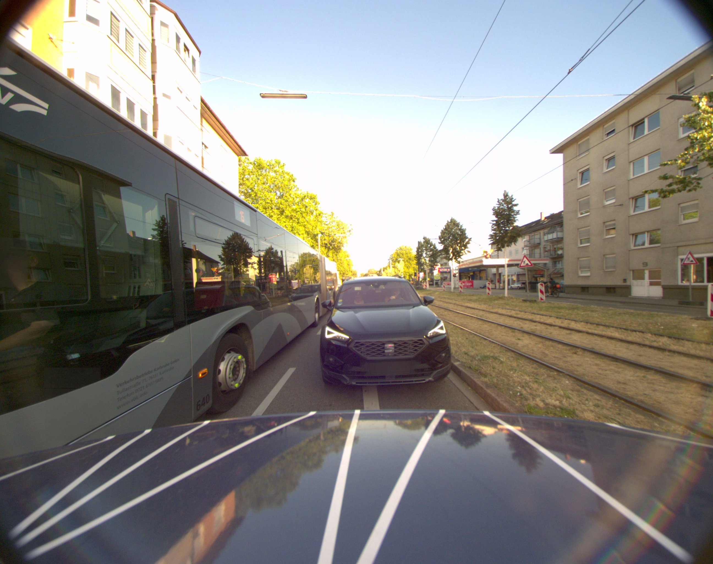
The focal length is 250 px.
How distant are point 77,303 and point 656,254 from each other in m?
27.4

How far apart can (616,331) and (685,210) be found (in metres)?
16.1

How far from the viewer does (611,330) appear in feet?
24.7

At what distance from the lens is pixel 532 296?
2371 cm

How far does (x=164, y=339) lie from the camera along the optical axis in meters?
2.07

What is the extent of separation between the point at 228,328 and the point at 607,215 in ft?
94.3

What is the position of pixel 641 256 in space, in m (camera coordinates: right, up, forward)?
(20.59, 2.02, 18.16)

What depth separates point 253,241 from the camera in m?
3.99

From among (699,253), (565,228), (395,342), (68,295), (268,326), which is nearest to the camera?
(68,295)

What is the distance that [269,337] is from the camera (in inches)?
175

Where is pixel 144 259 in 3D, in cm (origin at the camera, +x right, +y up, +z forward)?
(-169, 20, 198)

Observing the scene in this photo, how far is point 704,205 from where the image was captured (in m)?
14.8

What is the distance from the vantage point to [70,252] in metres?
1.49

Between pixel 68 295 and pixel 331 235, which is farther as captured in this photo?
pixel 331 235

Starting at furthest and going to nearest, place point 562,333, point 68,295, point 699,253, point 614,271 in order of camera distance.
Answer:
point 614,271
point 699,253
point 562,333
point 68,295

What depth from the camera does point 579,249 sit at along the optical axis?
75.7 feet

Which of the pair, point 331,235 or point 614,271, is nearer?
point 614,271

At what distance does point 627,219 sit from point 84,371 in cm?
2881

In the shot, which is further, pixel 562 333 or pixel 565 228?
pixel 565 228

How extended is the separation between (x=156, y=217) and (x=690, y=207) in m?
26.4

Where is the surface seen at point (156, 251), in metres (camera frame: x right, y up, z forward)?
(-1.67, 0.27, 2.07)

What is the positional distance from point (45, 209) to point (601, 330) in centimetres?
1143

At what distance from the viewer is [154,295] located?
2001 millimetres
